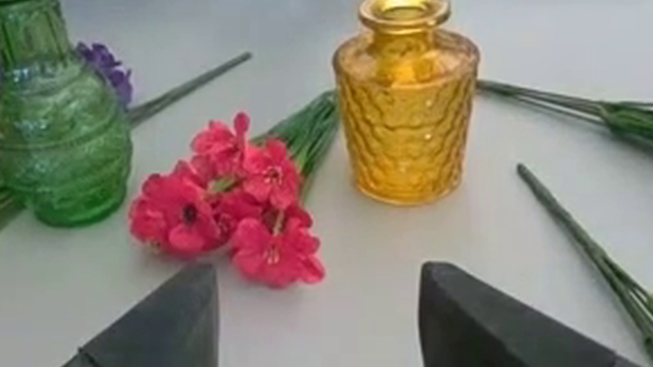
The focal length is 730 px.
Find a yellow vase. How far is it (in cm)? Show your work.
Position in the image: (408, 64)
Opposite edges: (341, 97), (471, 97)
Apparent size = 471 - 341 = 130 px
Actual size ≈ 6.5 cm
Depth = focal length · actual size / apparent size = 730 · 6.5 / 130 = 36.5 cm
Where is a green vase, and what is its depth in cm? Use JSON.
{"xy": [57, 115], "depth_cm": 37.3}
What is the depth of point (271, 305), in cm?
33.8
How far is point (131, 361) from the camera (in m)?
0.07
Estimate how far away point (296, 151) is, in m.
0.43
